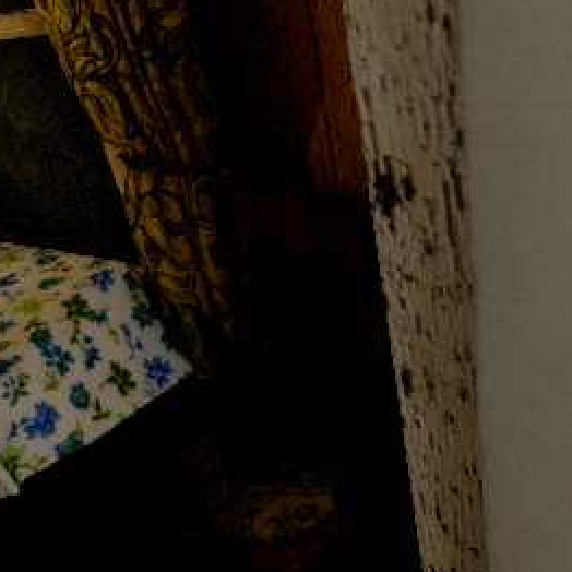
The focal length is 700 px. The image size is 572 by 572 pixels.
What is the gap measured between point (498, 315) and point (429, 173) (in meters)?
0.17

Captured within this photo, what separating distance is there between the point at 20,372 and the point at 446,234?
114 cm

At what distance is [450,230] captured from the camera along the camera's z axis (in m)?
0.77

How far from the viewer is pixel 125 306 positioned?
6.21 feet

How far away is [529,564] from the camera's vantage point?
3.05ft

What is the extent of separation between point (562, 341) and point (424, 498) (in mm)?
415

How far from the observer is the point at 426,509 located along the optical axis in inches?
41.1

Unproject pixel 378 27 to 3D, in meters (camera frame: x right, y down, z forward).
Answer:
(0.09, -0.24, 0.70)

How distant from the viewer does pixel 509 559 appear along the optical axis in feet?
3.11

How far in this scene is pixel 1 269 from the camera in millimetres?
2051

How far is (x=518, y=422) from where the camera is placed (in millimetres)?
811

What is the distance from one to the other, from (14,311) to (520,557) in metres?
1.38

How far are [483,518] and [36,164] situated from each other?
185cm

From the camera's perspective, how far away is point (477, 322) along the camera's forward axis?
2.53 ft

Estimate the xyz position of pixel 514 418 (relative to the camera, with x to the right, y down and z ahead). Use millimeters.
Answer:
(270, 161, 811)

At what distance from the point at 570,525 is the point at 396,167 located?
1.63 ft

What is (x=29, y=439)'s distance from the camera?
156cm

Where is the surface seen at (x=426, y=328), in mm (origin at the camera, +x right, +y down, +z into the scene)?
(173, 58, 858)
